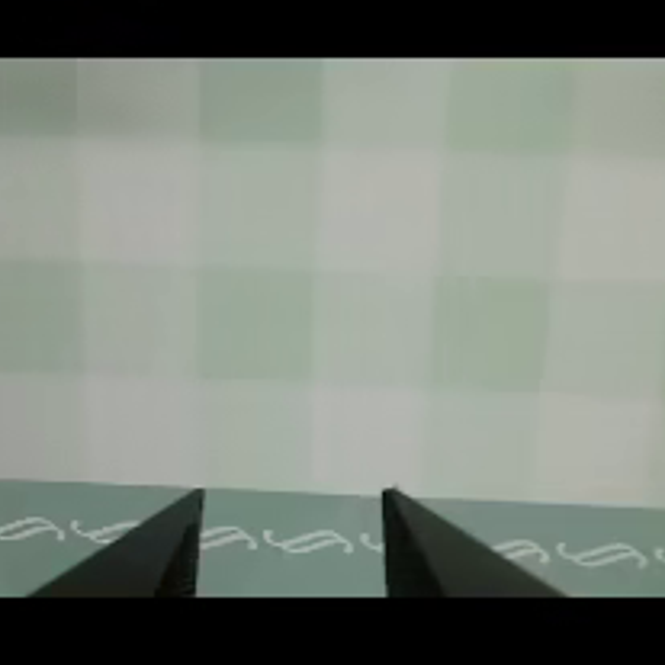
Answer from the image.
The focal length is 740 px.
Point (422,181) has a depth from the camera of 25.5 cm.
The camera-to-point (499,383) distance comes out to 26.7 cm.
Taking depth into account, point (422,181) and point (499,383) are 7.7 cm apart.
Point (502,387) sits 26.7 cm from the camera.
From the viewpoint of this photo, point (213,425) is 26.8 cm away.
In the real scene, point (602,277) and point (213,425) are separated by 14.6 cm, point to point.
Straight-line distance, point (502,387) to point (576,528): 6.2 cm.
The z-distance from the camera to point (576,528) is 27.7 cm.
